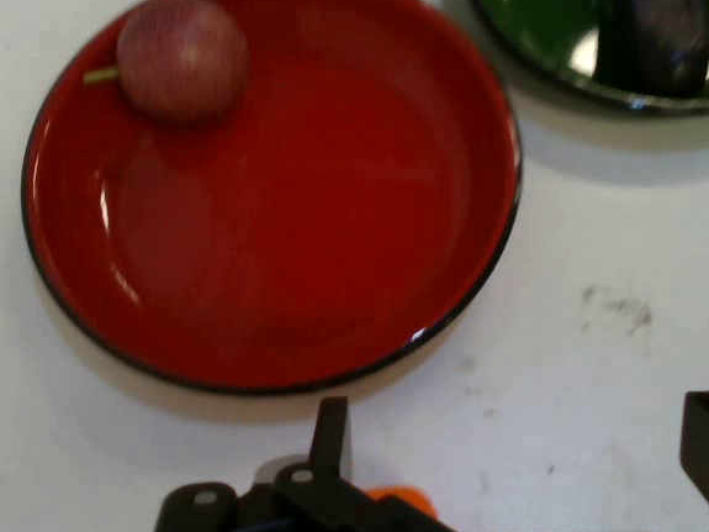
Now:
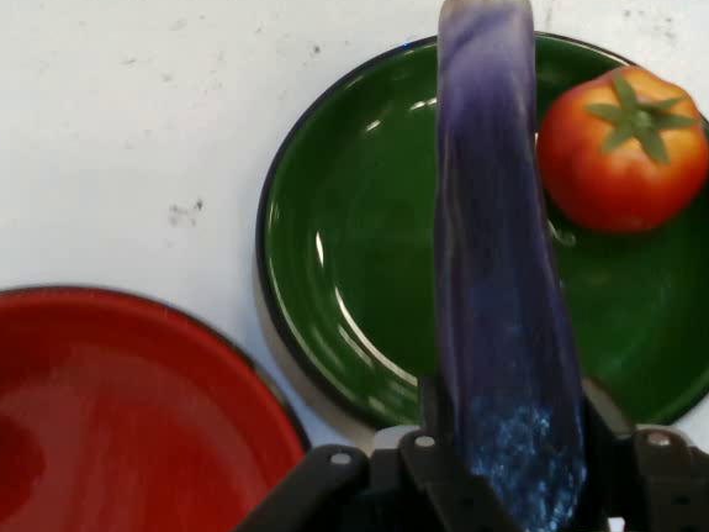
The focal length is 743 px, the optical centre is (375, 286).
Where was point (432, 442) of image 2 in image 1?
on the gripper
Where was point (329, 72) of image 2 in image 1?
out of view
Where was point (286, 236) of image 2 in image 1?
out of view
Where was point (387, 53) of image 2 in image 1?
out of view
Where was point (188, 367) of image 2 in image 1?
[399, 40]
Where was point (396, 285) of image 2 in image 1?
[555, 11]
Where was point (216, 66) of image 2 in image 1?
out of view
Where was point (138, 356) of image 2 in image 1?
[358, 34]
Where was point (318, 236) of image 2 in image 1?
out of view
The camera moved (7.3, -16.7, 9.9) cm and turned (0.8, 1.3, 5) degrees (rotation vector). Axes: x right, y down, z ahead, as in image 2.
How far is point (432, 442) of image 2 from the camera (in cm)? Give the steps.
Same point in image 1: it moves with the camera, so can't triangulate
Estimated depth ≈ 13.6 cm
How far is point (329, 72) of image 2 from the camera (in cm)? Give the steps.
Same point in image 1: out of view, so can't triangulate
Estimated depth ≈ 41.8 cm
